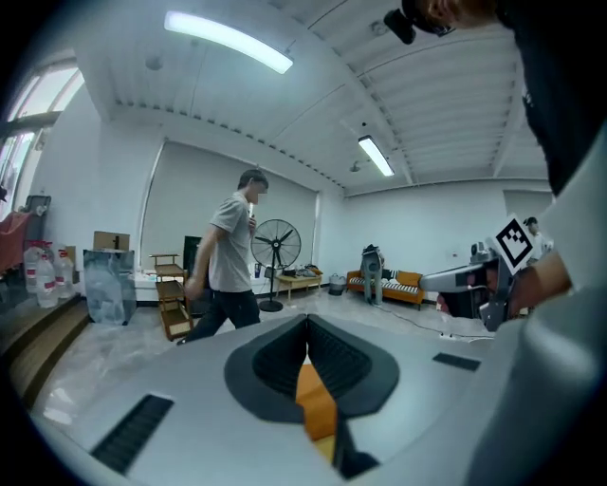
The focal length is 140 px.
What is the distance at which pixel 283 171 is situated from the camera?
2.875m

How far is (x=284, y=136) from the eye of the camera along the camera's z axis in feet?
7.044

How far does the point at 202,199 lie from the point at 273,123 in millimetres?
1699

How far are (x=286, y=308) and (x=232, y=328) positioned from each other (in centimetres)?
99.3

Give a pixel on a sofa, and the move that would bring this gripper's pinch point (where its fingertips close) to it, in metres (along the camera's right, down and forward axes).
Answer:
[390,282], offset (1.891, 0.790, 2.768)

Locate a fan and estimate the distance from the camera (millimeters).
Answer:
(277, 249), 2206 millimeters

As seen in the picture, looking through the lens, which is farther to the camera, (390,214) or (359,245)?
(359,245)

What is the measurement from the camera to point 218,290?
0.775 meters

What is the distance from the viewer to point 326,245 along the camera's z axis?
3.843 metres

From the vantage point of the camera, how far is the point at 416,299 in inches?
85.58

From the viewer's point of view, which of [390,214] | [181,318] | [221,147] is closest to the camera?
[181,318]

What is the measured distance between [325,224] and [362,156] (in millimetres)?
1892

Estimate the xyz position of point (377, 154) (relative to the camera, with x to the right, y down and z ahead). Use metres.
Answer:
(1.116, -1.399, 1.850)

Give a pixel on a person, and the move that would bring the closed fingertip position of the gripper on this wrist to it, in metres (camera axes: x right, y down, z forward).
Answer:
(229, 256), offset (-0.444, 0.015, 0.646)

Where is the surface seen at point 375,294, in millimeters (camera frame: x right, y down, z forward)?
(1542, 1108, 2892)

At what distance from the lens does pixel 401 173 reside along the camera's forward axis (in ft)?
9.003

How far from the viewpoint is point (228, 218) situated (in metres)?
0.693

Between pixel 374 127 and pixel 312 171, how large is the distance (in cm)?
186.4

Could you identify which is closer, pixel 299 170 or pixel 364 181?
pixel 299 170

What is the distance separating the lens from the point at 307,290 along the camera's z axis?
10.936ft
